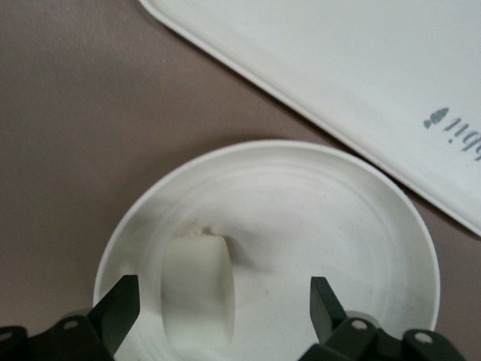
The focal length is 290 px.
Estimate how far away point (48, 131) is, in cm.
16.2
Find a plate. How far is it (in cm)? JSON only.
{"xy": [330, 218], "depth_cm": 17.9}
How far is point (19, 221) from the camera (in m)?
0.171
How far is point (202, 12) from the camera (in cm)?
15.1
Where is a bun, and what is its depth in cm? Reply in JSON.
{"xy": [198, 292], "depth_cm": 14.6}
